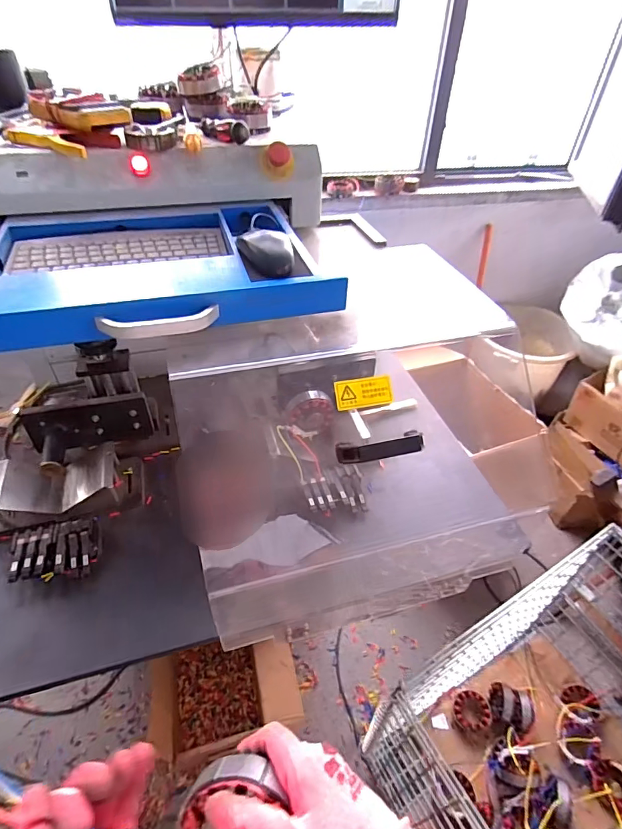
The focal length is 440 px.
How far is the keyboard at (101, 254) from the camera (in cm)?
65.0
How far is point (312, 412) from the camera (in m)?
0.765
